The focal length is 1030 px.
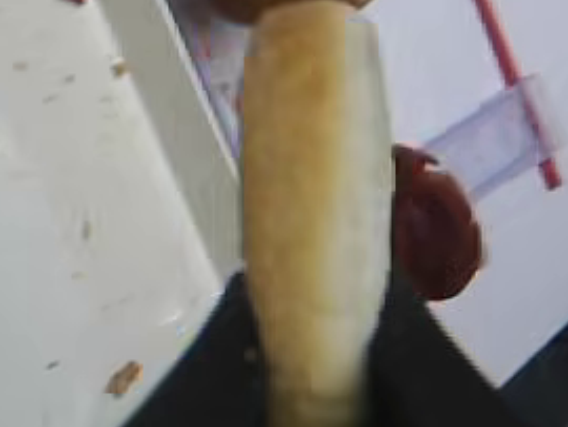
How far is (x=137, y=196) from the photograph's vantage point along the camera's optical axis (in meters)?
0.35

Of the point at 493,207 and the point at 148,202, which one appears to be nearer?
the point at 148,202

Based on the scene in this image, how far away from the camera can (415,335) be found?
100mm

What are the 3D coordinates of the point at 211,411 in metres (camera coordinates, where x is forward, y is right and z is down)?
(0.088, -0.006, 0.016)

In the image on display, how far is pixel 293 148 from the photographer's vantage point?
0.10 meters

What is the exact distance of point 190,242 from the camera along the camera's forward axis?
362 mm

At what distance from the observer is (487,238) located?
17.87 inches

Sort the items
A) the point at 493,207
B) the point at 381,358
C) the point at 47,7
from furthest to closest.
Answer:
the point at 493,207, the point at 47,7, the point at 381,358

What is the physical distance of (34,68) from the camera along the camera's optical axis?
33.3 centimetres

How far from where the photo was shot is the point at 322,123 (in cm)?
10.6

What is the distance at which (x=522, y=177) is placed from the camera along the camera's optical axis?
0.47 m

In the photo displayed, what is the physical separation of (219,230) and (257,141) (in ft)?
0.83

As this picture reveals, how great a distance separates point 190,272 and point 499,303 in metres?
0.16

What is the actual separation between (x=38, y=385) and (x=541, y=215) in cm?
25.2

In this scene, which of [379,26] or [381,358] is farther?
[379,26]

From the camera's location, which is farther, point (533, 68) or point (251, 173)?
point (533, 68)

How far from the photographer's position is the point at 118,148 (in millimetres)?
349

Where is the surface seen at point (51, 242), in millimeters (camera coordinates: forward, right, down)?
(332, -73, 9)

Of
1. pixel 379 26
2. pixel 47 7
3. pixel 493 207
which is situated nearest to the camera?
pixel 47 7

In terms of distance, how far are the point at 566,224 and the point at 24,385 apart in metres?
0.27

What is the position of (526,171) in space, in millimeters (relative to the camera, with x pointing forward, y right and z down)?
(475, 113, -19)

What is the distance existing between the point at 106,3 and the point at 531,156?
22.1 cm

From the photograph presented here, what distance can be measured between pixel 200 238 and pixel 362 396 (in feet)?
0.88
